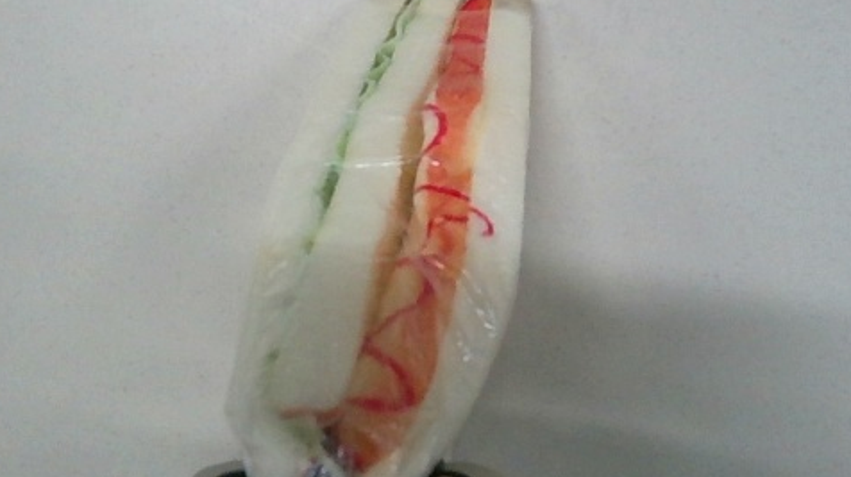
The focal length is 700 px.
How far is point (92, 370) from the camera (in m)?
0.22
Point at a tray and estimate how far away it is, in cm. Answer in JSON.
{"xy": [767, 129], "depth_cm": 20.2}
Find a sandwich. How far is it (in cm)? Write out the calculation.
Location: (394, 236)
Edge pixels: (253, 280), (506, 326)
Apparent size = sqrt((506 - 253)^2 + (326 - 280)^2) = 257 px
Actual size ≈ 5.0 cm
Distance from the camera = focal length * actual size / apparent size = 700 * 5.0 / 257 = 13.6 cm
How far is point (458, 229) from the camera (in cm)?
14.1
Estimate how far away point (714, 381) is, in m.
0.21
